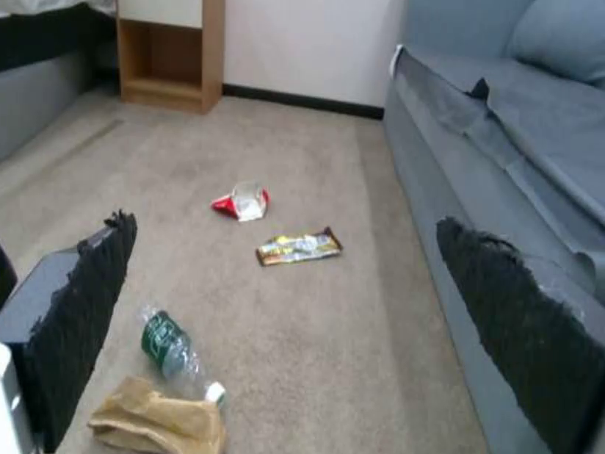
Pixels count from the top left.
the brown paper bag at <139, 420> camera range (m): 0.480
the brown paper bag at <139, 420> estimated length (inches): 6.8
